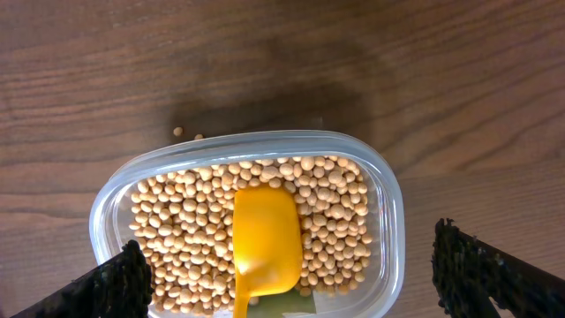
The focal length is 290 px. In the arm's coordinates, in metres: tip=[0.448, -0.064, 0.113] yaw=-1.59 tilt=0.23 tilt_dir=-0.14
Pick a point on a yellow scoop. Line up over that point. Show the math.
Yellow scoop: at (267, 246)
Going straight down, the gripper lands at: (276, 199)
Gap right in the image ≈ -0.006 m
Gap up in the image ≈ -0.023 m
Image right, in the arm's axes = (cos(yaw), sin(yaw)) = (cos(-1.59), sin(-1.59)) = (-0.019, -1.000)
Image up, in the arm's axes = (-sin(yaw), cos(yaw)) = (1.000, -0.019)
Move = gap right × image right + gap up × image up = -0.006 × (-0.019, -1.000) + (-0.023) × (1.000, -0.019) = (-0.023, 0.006) m
Goal = tip + move = (0.448, -0.064) + (-0.023, 0.006) = (0.425, -0.058) m
Distance to move = √((-0.023)² + 0.006²) = 0.024 m
Already lined up (within 0.02 m)? 0.024 ≥ 0.02, so no
